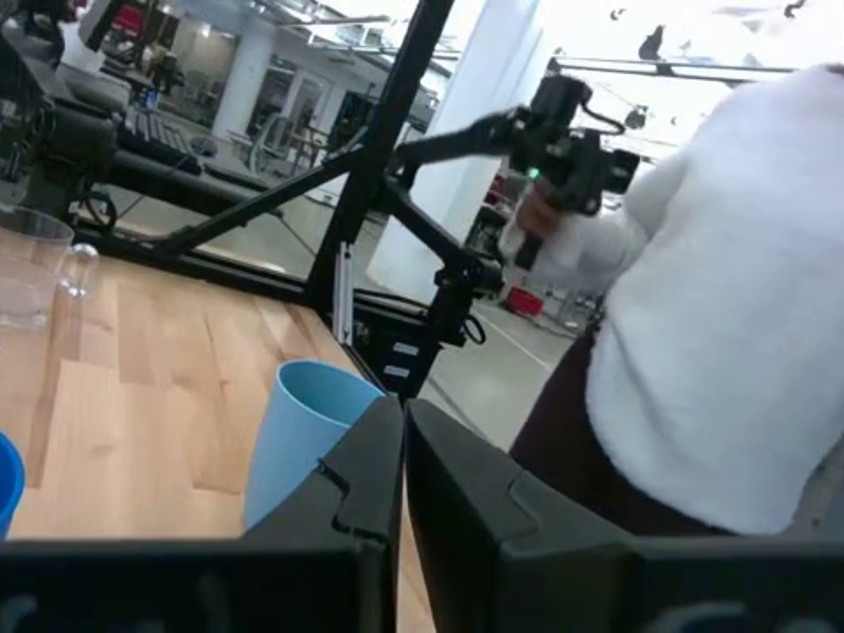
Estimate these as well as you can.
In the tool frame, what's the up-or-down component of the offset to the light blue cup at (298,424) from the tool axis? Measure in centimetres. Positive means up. -11.0
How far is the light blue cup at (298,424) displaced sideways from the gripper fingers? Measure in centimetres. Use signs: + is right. -4.1
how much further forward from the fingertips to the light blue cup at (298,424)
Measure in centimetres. 18.8
